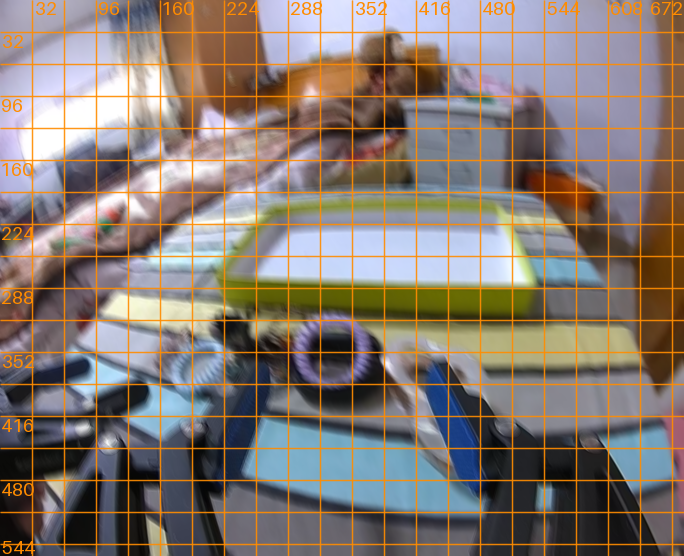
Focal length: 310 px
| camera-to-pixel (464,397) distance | 3.4 inches |
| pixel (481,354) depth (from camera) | 7.9 inches |
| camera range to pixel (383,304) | 9.6 inches |
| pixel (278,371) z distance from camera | 8.4 inches |
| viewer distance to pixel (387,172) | 42.1 inches |
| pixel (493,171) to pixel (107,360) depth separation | 26.0 inches |
